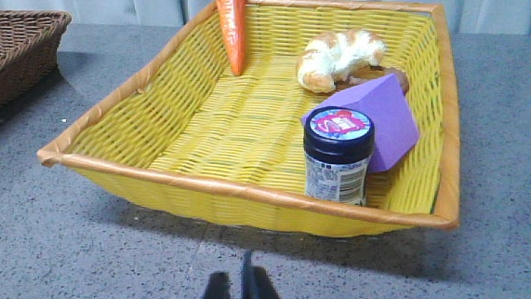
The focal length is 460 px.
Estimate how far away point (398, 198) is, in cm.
34.5
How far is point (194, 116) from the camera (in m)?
0.500
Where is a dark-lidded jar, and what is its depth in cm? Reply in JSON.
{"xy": [338, 154], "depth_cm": 30.4}
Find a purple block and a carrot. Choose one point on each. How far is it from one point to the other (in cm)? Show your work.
Purple block: pixel (382, 121), depth ≈ 35.3 cm
Carrot: pixel (232, 15), depth ≈ 56.2 cm
Offset in the image plane ≈ 19.4 cm
Depth offset = 56.2 − 35.3 = 20.9 cm
Straight-line distance = √(offset in the image plane² + depth offset²) = √(19.4² + 20.9²) = 28.5 cm
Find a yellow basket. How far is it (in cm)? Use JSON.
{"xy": [216, 135], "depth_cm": 46.7}
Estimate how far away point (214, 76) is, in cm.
55.9
